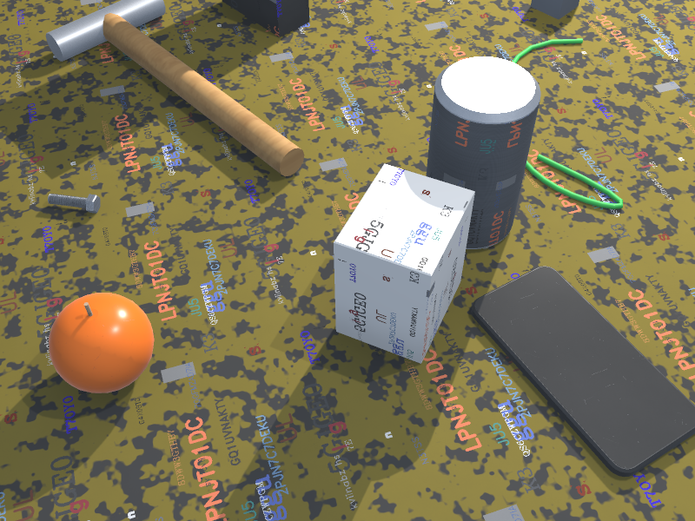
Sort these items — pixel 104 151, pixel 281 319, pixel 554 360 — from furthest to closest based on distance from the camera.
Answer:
pixel 104 151 → pixel 281 319 → pixel 554 360

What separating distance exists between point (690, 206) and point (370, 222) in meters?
0.277

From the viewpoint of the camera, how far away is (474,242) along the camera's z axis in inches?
21.93

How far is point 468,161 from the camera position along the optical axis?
50.2 centimetres

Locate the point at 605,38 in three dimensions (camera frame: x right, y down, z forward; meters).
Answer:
(0.240, -0.206, 0.737)

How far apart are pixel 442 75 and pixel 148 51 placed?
304 millimetres

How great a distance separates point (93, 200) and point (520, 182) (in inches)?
12.13

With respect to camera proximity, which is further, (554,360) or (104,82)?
(104,82)

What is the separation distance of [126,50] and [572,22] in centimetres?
41.5

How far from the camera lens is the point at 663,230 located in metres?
0.579

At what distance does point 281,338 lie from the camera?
518 millimetres

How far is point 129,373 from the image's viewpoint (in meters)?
0.468

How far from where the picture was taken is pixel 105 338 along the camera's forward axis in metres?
0.455

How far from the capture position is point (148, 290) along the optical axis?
54.5cm

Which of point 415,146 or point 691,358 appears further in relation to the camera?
point 415,146

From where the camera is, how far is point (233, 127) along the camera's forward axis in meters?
0.628

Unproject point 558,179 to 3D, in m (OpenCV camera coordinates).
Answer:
(0.163, -0.063, 0.614)
